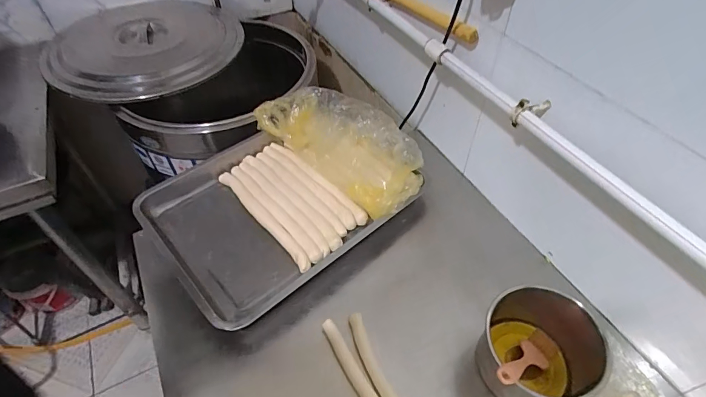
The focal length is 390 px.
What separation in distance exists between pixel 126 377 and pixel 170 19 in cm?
112.4

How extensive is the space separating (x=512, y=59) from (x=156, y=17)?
0.928 meters

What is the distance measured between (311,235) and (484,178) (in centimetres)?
34.1

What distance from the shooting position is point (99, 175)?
56.95 inches

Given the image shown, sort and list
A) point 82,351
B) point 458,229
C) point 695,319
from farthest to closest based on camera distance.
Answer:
point 82,351 → point 458,229 → point 695,319

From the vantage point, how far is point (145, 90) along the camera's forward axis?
2.851 ft

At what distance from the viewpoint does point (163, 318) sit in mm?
624

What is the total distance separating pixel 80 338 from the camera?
4.450 feet

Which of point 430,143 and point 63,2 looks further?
point 63,2

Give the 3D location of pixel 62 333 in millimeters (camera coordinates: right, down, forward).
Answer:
(-1029, 479, 1381)

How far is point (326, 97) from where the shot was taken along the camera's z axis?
766mm

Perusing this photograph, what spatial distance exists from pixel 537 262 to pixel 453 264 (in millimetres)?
138

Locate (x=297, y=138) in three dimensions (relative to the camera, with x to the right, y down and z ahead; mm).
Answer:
(-110, -119, 775)

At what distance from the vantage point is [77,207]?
5.287ft

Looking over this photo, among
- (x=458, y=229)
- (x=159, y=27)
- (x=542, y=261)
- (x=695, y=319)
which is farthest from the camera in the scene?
(x=159, y=27)

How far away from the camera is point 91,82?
0.869 meters

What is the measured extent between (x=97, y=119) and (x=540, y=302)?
1425mm

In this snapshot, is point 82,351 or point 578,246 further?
point 82,351

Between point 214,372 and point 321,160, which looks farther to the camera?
point 321,160

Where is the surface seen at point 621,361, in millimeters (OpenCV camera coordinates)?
(363, 221, 533)

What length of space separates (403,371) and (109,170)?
4.311ft

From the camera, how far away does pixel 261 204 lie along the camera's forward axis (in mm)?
729

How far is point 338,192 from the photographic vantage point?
714 millimetres
